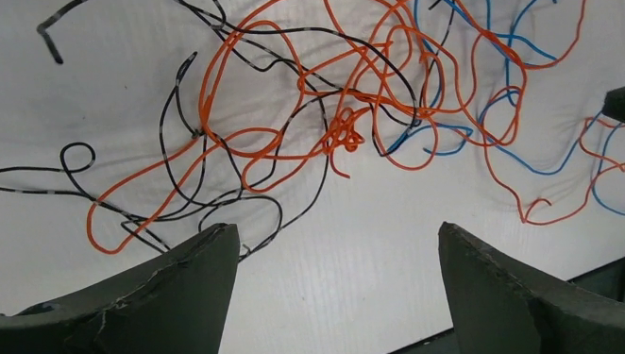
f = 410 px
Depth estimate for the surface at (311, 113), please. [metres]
0.225 metres
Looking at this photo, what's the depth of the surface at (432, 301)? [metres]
0.310 metres
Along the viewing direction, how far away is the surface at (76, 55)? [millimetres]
184 millimetres
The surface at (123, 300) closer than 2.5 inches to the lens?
No
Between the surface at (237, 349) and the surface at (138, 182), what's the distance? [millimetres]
132 millimetres
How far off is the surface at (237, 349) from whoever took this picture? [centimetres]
27.2 centimetres
